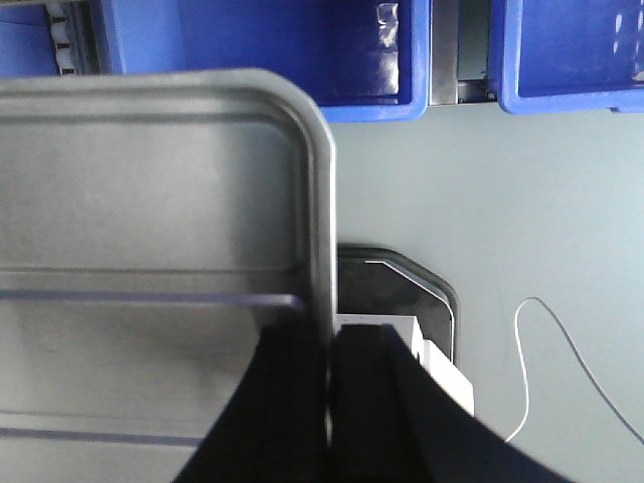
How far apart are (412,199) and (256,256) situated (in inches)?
34.94

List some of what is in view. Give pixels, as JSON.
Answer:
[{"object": "thin white cable", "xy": [570, 341]}]

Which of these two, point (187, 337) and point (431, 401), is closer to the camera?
point (431, 401)

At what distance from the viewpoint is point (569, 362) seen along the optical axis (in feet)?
3.36

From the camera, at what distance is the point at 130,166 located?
127mm

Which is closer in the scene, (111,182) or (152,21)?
(111,182)

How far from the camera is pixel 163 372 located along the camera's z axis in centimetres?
14.3

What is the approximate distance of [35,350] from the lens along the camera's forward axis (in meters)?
0.14

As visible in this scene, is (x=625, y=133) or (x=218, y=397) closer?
(x=218, y=397)

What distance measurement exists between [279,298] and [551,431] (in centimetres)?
108.0

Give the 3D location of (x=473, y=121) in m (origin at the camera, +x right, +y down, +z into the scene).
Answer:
(0.290, -0.198, 0.935)

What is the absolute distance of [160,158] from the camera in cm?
12.5

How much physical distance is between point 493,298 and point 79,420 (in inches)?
36.25

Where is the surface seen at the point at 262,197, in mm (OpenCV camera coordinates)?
(-15, -7, 126)

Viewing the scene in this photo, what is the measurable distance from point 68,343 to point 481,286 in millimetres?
927

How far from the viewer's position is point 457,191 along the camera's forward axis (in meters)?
0.95

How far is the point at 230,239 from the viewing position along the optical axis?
0.13 meters

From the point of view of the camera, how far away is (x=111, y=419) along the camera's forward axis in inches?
6.06
